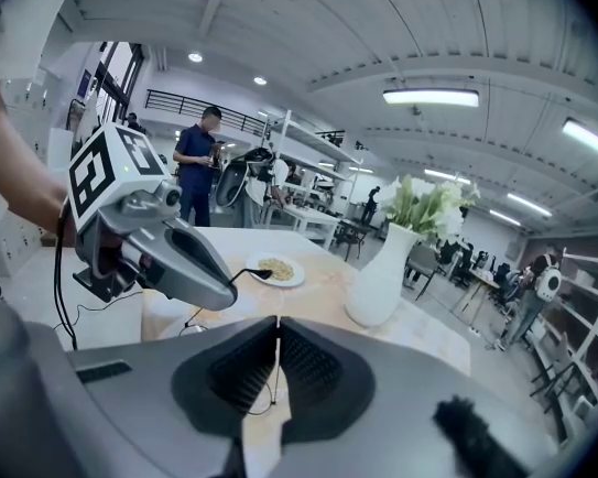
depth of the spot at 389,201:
303 mm
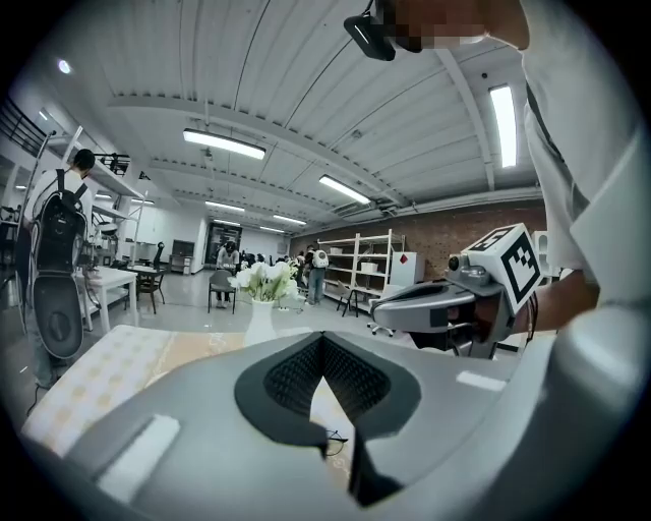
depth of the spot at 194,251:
4548 mm
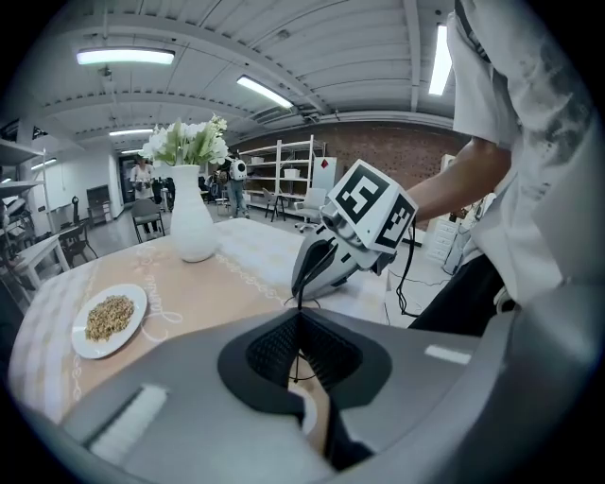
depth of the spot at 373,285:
253 mm
